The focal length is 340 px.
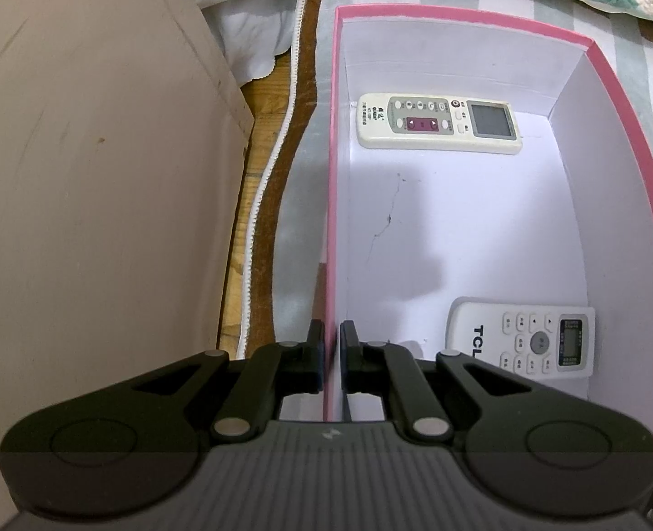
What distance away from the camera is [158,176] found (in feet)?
0.548

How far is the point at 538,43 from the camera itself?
0.177m

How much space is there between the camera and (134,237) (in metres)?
0.152

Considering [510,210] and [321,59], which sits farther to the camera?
[321,59]

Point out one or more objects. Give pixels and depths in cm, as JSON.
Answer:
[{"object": "beige panel", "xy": [75, 196], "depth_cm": 10.9}, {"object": "pink box", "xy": [461, 14], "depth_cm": 17.1}, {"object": "cream remote", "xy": [439, 123], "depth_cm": 24.9}, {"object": "white TCL remote", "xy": [520, 337], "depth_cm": 20.5}]

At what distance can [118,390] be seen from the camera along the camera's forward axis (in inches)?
2.64

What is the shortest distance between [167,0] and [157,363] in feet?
0.694

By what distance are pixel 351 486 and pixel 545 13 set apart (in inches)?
17.28

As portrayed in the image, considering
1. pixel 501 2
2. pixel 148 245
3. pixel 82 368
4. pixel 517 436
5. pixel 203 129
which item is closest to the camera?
pixel 517 436

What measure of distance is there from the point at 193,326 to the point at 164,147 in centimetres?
11.8

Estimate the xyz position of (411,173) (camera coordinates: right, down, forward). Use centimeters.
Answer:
(6.7, -7.3, 25.8)

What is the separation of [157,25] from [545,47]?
266 millimetres

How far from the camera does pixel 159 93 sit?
6.01 inches

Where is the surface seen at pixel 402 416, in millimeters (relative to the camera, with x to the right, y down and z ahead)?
(15, 31, 64)

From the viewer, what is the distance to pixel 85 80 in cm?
9.9

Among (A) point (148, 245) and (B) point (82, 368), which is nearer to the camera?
(B) point (82, 368)

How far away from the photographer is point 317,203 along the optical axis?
10.37 inches

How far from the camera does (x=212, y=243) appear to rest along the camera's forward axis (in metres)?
0.239
